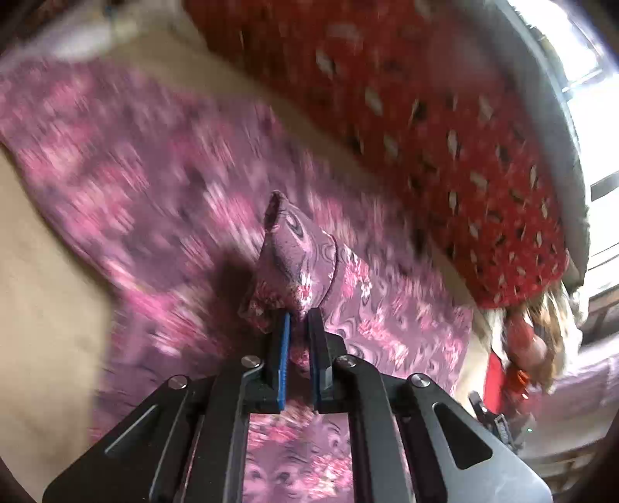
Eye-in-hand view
Checking: how far is the red patterned quilt near (445, 128) from my camera right now? Answer in a sentence.
The red patterned quilt near (445, 128) sits 26.7cm from the camera.

Say whether the garment near (298, 255) is located less than 6.4cm from the camera that shot this. Write 1 for yes and 0 for no.
0

Camera-to-point (454, 284) range? Answer in a sentence.
In camera coordinates, point (454, 284) has a depth of 36.5cm.

